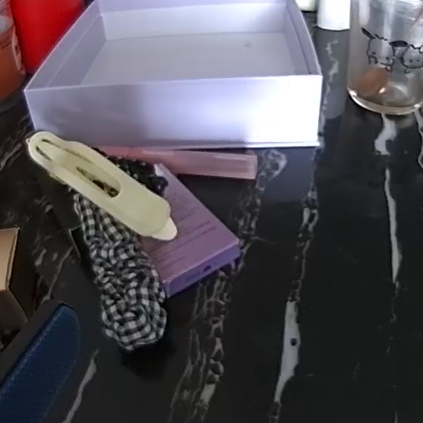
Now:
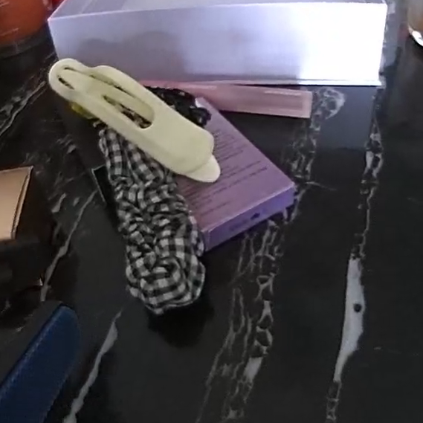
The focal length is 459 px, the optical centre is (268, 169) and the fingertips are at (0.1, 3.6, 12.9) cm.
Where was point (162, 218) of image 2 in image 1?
[130, 272]
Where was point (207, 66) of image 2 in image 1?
[164, 133]
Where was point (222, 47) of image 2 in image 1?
[178, 115]
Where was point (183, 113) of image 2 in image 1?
[145, 183]
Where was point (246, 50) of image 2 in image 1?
[199, 118]
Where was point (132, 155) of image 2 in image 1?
[103, 219]
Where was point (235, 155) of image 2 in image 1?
[189, 216]
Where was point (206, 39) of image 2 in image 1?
[163, 108]
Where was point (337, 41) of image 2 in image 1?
[279, 108]
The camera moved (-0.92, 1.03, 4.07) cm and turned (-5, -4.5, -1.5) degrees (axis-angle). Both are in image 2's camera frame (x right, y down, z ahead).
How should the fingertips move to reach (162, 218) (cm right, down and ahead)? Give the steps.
In image 1: (130, 272)
Lens distortion: too large to triangulate
Estimated depth ≈ 18.3 cm
Right of the camera = (x - centre x) · depth / focal length = (162 - 268) · 18.3 / 459 = -4.2 cm
Down from the camera = (y - centre y) · depth / focal length = (218 - 169) · 18.3 / 459 = 2.0 cm
From the fingertips = (right, down, depth) - fingertips = (-4.2, 2.0, 18.3) - (0.1, 3.6, 12.9) = (-4.3, -1.6, 5.4) cm
Would the fingertips close on that exact spot? no
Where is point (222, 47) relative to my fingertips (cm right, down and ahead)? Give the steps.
In image 1: (178, 115)
Lens distortion: too large to triangulate
Estimated depth ≈ 28.3 cm
Right of the camera ≈ -2.9 cm
Down from the camera ≈ -7.7 cm
From the fingertips = (right, down, depth) - fingertips = (-2.9, -7.7, 28.3) - (0.1, 3.6, 12.9) = (-3.0, -11.3, 15.4) cm
Would the fingertips close on that exact spot? no
